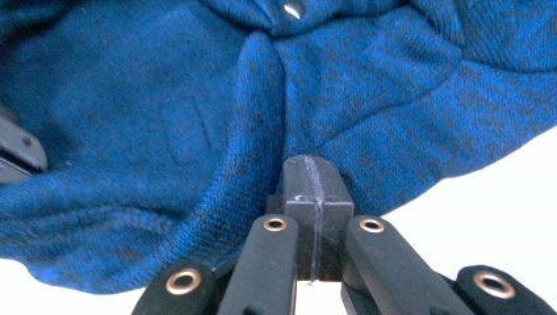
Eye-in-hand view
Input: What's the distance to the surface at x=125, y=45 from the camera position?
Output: It's roughly 6.4 in from the lens.
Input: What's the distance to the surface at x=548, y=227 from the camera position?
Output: It's roughly 4.3 in from the lens.
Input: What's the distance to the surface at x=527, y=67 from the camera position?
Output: It's roughly 5.3 in from the lens.
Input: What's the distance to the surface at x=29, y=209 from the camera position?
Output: It's roughly 3.7 in from the lens.
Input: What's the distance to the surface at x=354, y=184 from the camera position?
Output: It's roughly 4.0 in from the lens.
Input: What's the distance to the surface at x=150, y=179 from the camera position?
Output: It's roughly 4.1 in from the lens.
